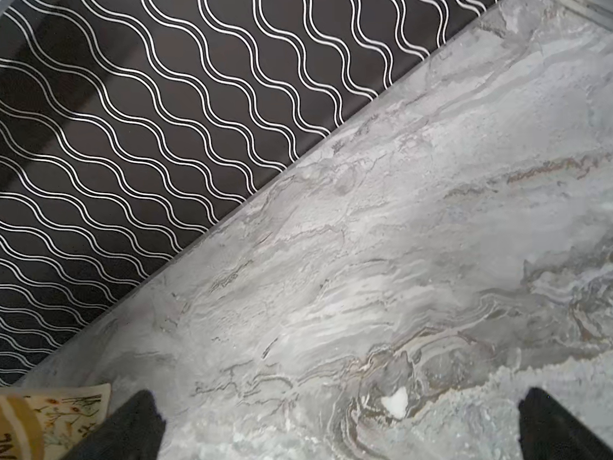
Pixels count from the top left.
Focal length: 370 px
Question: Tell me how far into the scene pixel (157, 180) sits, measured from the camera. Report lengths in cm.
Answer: approximately 54.2 cm

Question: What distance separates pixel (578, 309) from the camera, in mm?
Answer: approximately 219 mm

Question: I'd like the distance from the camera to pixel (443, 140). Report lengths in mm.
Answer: approximately 352 mm

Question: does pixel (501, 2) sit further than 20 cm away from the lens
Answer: yes

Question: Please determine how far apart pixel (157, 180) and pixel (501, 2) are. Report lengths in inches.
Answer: approximately 19.5 in

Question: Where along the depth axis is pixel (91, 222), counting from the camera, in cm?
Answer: approximately 58.4 cm

